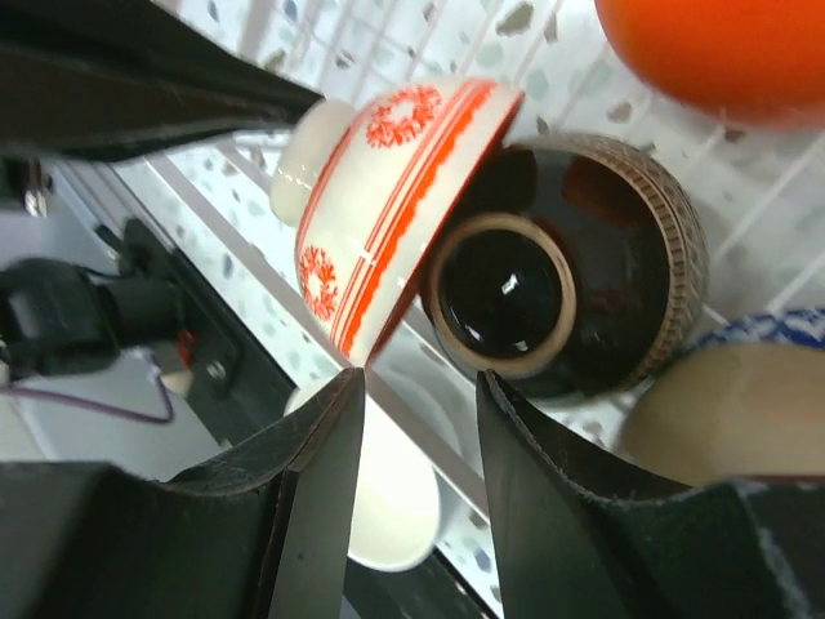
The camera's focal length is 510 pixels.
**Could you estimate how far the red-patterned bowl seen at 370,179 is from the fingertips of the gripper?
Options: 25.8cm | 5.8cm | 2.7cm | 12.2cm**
5.8cm

